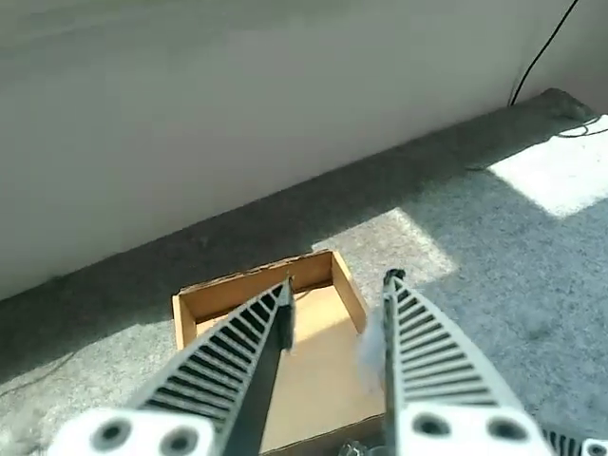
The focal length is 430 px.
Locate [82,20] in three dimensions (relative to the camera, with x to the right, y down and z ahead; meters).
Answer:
(-0.159, -0.149, 0.308)

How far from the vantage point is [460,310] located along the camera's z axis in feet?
1.28

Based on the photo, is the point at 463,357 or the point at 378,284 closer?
the point at 463,357

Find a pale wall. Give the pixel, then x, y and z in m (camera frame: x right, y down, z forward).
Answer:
(238,114), at (-0.067, -0.118, 0.450)

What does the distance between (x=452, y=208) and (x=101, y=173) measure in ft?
1.23

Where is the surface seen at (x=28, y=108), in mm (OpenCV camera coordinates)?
(-226, -97, 353)

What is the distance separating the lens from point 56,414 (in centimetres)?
34.9

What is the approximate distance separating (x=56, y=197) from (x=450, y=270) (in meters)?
0.39

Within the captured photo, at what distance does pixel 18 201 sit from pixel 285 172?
0.28 meters

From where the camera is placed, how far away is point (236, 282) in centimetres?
39.7

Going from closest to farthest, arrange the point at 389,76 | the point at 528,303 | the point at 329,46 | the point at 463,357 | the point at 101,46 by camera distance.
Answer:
the point at 463,357 < the point at 101,46 < the point at 528,303 < the point at 329,46 < the point at 389,76

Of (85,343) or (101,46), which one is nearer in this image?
(101,46)

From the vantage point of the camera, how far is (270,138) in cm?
48.7

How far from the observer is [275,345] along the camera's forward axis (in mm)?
119

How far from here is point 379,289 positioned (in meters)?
0.42

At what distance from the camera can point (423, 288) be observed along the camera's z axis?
41.2 cm

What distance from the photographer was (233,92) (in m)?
0.43
